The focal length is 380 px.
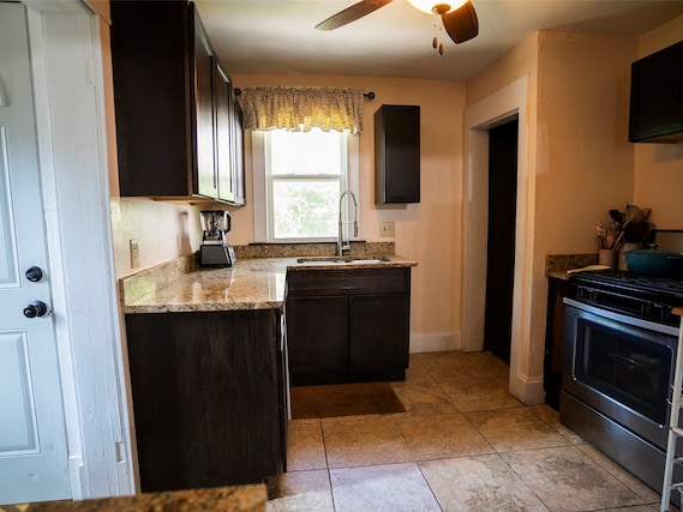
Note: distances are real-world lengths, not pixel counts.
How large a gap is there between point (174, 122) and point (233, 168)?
3.08 feet

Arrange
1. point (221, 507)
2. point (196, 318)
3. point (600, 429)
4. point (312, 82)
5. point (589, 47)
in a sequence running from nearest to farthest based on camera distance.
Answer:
point (221, 507) → point (196, 318) → point (600, 429) → point (589, 47) → point (312, 82)

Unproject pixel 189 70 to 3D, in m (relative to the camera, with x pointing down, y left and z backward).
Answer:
(-0.78, 0.64, -1.59)

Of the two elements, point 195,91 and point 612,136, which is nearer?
point 195,91

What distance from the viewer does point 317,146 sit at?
326 cm

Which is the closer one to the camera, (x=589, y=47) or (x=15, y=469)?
(x=15, y=469)

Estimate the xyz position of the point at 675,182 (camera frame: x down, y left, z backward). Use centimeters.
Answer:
(-44, -201, -227)

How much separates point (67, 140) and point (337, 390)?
2185 millimetres

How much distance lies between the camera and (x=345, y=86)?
3174 mm

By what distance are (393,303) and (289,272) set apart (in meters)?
0.80

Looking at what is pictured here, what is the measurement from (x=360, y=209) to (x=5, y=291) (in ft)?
7.88

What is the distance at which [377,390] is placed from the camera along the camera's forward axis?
2.76 m

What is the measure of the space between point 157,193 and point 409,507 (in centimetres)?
173

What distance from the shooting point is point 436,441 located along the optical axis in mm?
2127

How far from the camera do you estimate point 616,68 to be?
7.99 feet

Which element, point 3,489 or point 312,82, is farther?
point 312,82

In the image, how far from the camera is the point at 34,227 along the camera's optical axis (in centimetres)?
155

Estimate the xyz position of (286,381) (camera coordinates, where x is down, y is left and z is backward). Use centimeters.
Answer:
(68, 30, -205)

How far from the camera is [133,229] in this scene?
5.79 ft

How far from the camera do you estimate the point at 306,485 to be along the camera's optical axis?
1810 mm

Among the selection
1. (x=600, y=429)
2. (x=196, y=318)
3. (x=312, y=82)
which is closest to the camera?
(x=196, y=318)

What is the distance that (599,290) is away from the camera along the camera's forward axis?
1.98m

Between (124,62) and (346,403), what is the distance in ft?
7.37
